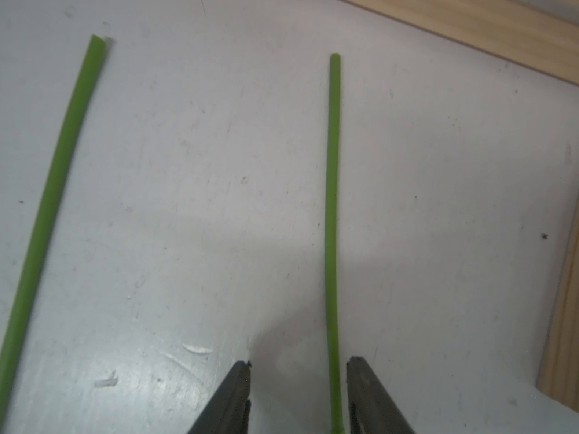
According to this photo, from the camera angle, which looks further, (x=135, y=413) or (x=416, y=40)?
(x=416, y=40)

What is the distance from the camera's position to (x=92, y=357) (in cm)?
9.4

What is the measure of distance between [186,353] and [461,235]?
0.428 feet

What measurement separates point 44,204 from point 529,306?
0.215 m

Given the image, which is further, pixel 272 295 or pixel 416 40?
pixel 416 40

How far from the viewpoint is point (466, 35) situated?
12.6cm

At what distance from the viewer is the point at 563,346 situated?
0.109 m

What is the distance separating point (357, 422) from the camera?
80 millimetres

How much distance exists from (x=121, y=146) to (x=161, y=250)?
4.6 centimetres

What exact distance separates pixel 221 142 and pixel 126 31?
0.063 metres

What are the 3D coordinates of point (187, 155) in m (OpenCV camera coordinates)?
(-0.045, -0.025, 0.107)

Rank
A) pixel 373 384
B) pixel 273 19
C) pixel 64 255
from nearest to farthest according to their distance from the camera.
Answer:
pixel 373 384
pixel 64 255
pixel 273 19

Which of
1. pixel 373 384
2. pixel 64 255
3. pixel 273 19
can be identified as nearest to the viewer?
pixel 373 384

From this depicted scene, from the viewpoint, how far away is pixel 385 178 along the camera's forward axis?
0.116m

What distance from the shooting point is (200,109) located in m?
0.110

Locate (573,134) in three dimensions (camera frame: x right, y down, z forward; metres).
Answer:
(0.140, -0.038, 0.128)

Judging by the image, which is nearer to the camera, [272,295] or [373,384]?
[373,384]

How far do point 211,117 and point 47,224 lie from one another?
0.259 feet

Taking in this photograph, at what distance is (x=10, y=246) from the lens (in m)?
0.095

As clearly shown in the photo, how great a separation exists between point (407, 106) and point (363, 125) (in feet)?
0.077

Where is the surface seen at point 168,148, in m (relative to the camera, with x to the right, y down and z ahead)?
(-0.053, -0.028, 0.107)

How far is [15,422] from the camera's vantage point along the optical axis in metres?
0.088

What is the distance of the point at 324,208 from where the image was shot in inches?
4.35
